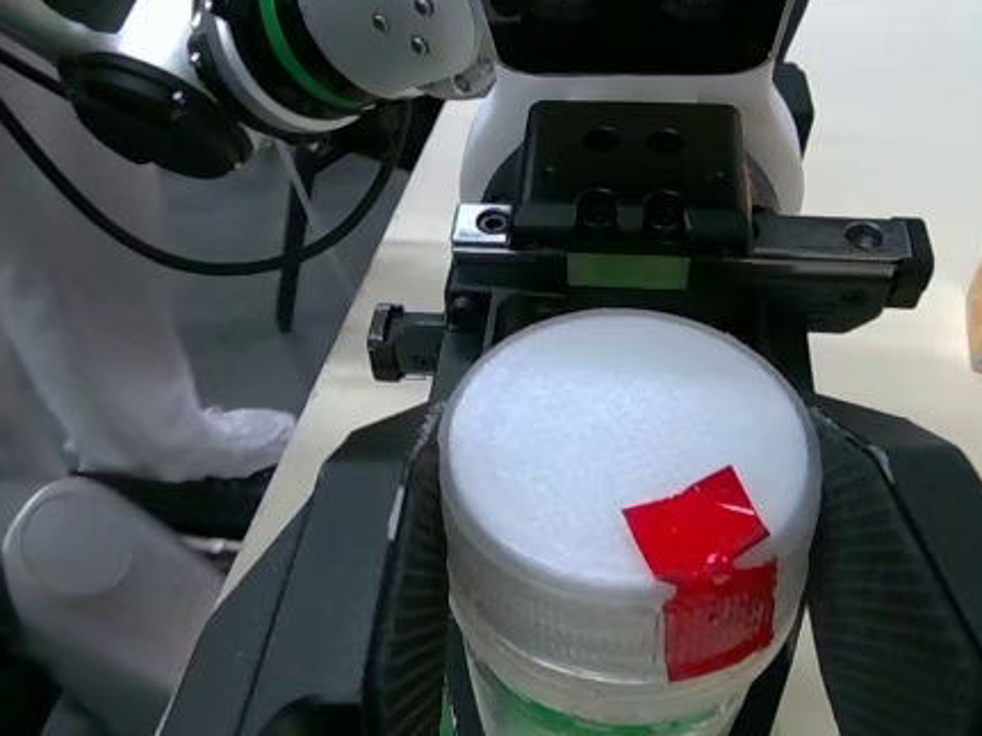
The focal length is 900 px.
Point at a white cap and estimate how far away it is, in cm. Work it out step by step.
Position in the image: (595, 415)
Endpoints: (629, 311), (629, 721)
Size in the image = 721 - 311 = 410 px
Real size ~ 4.2 cm
Distance from the camera = focal length * real size / size in the image = 900 * 4.2 / 410 = 9.2 cm
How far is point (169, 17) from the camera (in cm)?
28.1
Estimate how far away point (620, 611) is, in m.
0.075
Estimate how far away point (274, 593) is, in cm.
6.5
